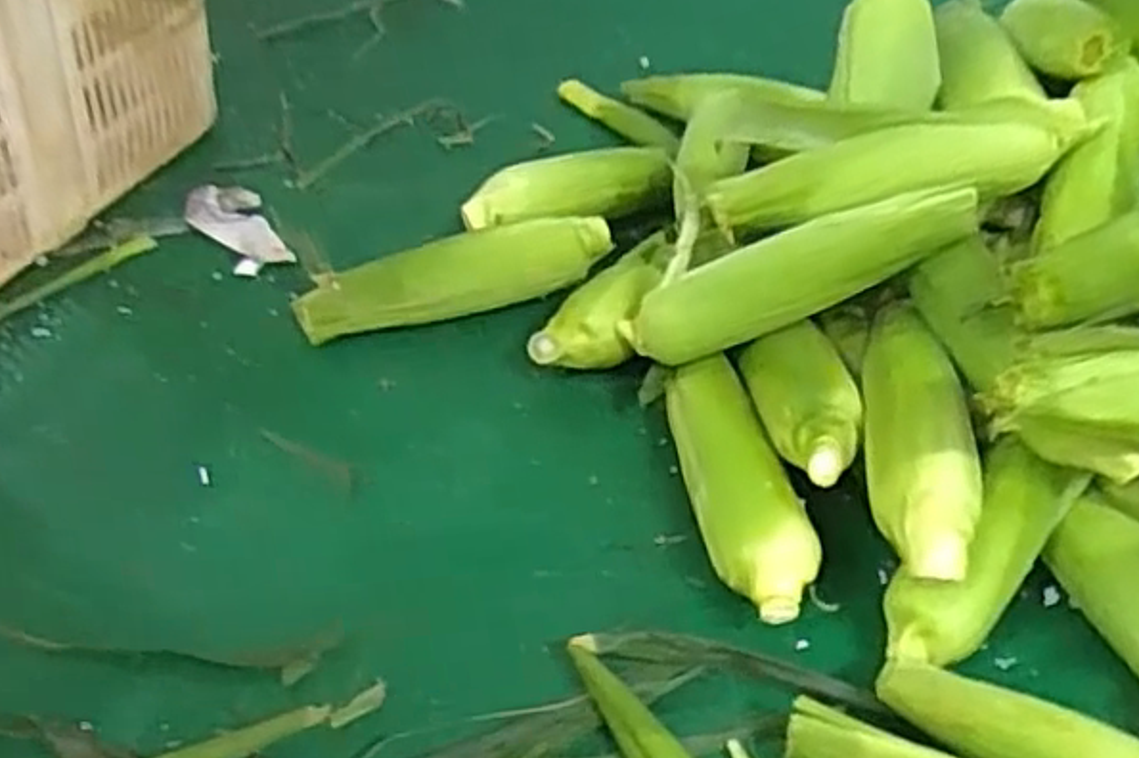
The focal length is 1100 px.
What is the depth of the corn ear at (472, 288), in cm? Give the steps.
Edges: (293, 313), (613, 241)
Real size ~ 23.7 cm
Size in pixels = sqrt((613 - 293)**2 + (313 - 241)**2) = 328 px
Distance from the camera = focal length * real size / size in pixels = 1100 * 23.7 / 328 = 79.5 cm
